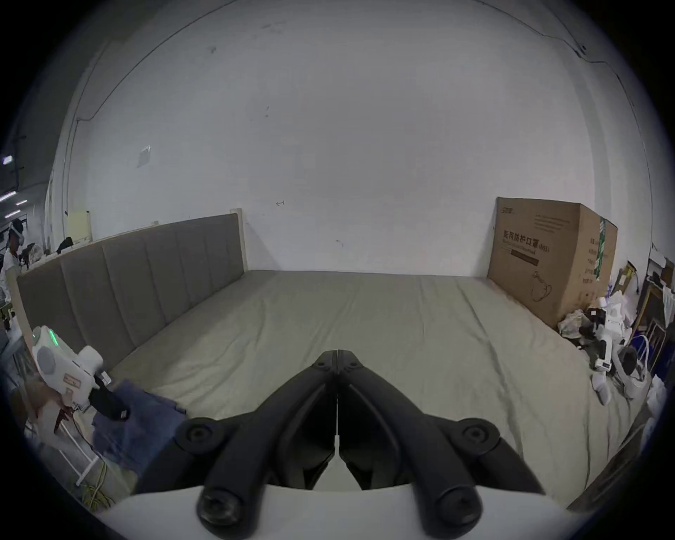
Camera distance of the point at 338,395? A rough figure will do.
9 centimetres
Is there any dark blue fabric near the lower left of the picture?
Yes, there is dark blue fabric at the lower left.
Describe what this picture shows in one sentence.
A robot's black gripper points toward a bed with a pale sheet and a grey headboard, with a large cardboard box on the right and a plain white wall behind.
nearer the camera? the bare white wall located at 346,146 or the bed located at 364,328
The bed
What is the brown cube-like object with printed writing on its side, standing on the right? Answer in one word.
Box
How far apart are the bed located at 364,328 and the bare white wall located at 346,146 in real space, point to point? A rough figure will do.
88 centimetres
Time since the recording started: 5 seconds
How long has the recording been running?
5 seconds
